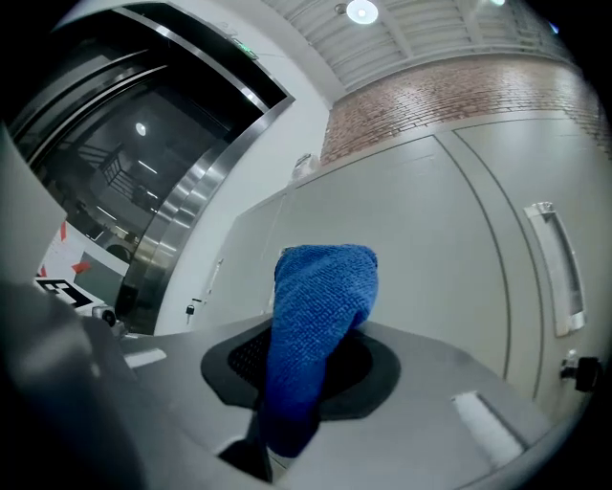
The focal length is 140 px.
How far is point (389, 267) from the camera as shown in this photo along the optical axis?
11.5cm

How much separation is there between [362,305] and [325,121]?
2464 millimetres

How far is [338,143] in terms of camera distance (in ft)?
4.03

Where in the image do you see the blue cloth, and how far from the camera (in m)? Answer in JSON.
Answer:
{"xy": [320, 287], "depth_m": 0.070}

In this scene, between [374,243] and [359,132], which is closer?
[374,243]

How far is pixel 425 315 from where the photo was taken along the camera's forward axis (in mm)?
81

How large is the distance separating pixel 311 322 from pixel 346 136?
1627 millimetres

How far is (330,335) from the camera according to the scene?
0.200 ft

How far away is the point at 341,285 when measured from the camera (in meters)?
0.07

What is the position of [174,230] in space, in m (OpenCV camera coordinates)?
(-0.406, -0.040, 0.358)

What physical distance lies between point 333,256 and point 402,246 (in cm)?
7.9

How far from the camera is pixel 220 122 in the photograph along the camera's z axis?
71.2 centimetres

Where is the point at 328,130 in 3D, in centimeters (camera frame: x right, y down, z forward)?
(29.7, -144.8, 157.5)

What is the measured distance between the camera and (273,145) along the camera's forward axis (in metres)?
0.77

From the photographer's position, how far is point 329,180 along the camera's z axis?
0.24 meters

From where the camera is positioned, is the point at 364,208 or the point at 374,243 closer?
the point at 374,243

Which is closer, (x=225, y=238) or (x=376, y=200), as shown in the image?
(x=376, y=200)

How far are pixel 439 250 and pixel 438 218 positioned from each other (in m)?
0.03
